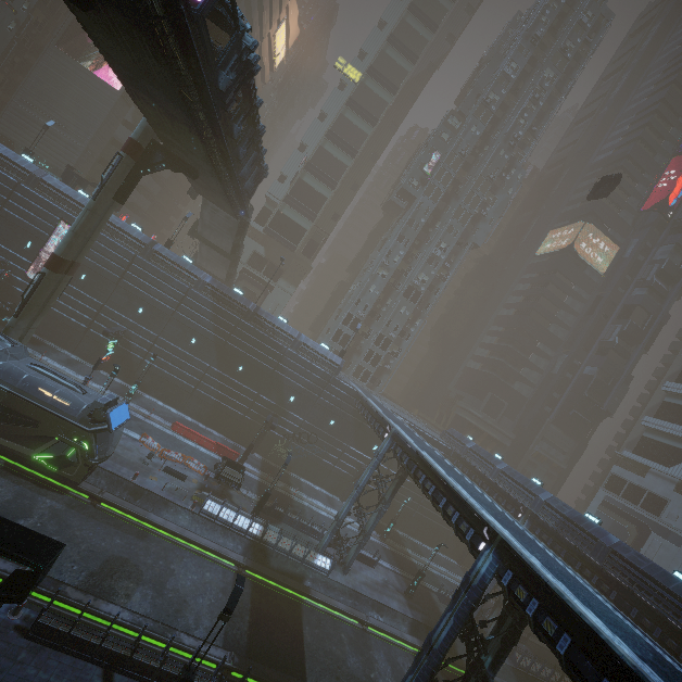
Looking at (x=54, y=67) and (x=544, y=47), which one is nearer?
(x=54, y=67)

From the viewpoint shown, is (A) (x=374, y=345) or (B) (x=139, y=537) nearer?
(B) (x=139, y=537)

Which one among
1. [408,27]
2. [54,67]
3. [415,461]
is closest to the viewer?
[415,461]

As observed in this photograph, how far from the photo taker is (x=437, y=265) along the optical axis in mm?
55859

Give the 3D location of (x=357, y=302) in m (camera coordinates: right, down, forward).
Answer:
(2.62, -6.01, 54.10)

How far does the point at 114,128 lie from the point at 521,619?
63176 mm

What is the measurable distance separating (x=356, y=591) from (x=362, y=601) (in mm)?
804

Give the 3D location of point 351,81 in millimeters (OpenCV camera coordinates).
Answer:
(1676, -42098, 56466)

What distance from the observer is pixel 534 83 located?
2221 inches

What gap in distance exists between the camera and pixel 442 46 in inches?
2306

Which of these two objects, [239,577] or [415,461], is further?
[415,461]

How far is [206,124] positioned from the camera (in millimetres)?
17118

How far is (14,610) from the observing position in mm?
12816

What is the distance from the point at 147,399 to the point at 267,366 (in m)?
12.5

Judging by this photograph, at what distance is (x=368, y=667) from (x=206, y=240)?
132 ft

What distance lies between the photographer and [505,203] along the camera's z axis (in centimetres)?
5849

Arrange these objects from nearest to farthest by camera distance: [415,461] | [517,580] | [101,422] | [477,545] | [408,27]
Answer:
[517,580] → [477,545] → [101,422] → [415,461] → [408,27]

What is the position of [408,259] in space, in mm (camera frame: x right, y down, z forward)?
(10992, -13290, 56313)

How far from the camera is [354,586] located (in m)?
26.8

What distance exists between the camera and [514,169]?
58.4 metres

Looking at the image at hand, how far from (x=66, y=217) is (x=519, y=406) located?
68.8 m

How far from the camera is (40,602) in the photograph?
574 inches

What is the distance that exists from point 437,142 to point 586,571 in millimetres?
57199
